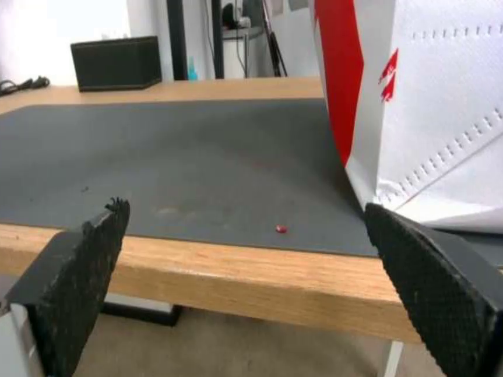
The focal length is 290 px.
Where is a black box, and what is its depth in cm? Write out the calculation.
Position in the image: (114, 64)
Opposite edges: (75, 69), (160, 61)
Apparent size = √((160 - 75)² + (69 - 61)²) = 85 px
Physical size ≈ 23.0 cm
Depth = focal length · physical size / apparent size = 290 · 23.0 / 85 = 78.5 cm
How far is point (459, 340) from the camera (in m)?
0.08
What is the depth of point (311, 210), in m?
0.26
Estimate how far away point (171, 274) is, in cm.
22.6
